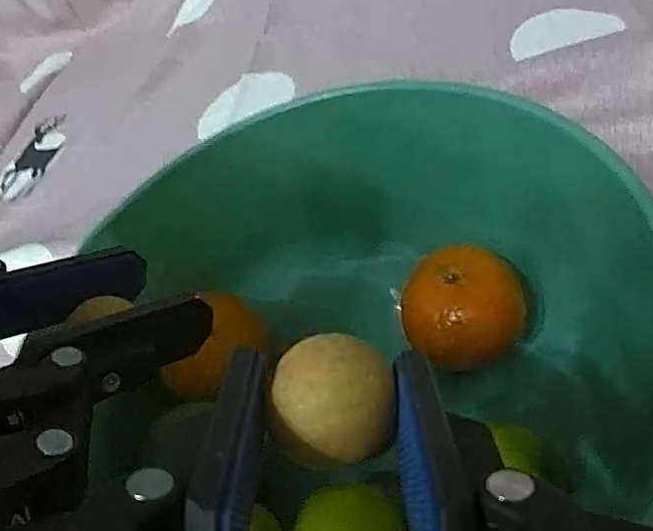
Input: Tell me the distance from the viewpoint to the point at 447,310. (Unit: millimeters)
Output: roughly 196 mm
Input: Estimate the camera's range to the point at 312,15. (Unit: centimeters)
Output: roughly 41.9 cm
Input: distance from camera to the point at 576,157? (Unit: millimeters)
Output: roughly 165 mm
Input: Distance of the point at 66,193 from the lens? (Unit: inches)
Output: roughly 15.5 in
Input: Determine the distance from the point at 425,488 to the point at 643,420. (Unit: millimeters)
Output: roughly 97 mm
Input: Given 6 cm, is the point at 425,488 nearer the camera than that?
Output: nope
